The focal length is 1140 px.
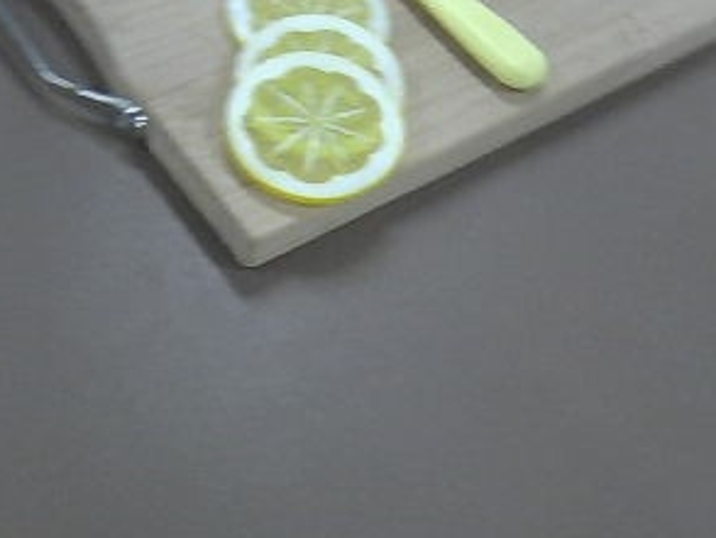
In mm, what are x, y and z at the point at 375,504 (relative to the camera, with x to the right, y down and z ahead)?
(5, 70, 333)

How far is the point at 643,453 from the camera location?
0.359m

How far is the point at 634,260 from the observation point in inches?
15.94

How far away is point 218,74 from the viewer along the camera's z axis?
0.401 metres

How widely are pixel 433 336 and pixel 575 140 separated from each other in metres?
0.109

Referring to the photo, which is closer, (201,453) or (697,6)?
(201,453)

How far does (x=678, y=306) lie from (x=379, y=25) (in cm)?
14.6

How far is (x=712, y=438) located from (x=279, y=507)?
146mm

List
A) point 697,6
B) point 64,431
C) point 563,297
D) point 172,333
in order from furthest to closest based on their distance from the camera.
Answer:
point 697,6, point 563,297, point 172,333, point 64,431

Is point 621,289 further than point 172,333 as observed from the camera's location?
Yes

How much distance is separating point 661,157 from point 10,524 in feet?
0.885

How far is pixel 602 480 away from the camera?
0.351 m

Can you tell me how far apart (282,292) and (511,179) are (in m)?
0.100

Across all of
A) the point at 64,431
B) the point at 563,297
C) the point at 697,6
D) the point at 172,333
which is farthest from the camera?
the point at 697,6

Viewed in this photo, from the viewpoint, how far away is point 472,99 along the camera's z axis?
413 millimetres

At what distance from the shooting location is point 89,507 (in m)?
0.318

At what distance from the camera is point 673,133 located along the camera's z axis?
0.445m

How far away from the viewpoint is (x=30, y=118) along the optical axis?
395mm

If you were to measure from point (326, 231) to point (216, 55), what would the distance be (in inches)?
2.93

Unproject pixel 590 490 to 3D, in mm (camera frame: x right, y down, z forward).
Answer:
(73, 69, 348)

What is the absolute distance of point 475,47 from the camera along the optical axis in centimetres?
42.1

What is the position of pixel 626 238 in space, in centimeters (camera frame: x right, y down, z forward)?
(9.7, -1.1, 41.1)
